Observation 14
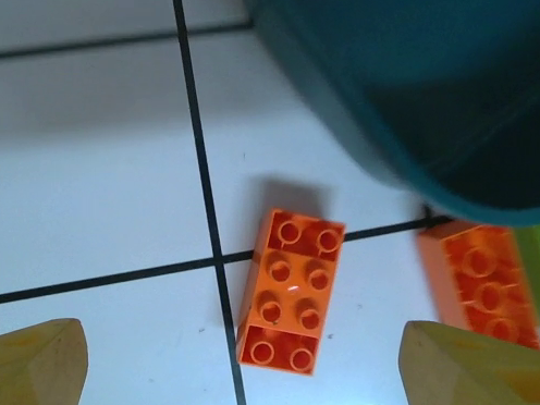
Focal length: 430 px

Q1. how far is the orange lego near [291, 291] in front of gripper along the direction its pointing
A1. 6.6 centimeters

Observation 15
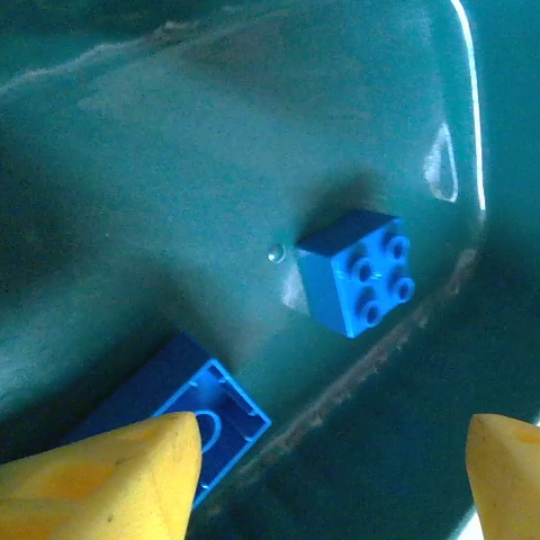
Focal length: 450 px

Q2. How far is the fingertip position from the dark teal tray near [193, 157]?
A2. 7.8 centimeters

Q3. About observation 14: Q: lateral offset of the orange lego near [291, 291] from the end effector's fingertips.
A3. 2.0 centimeters to the right

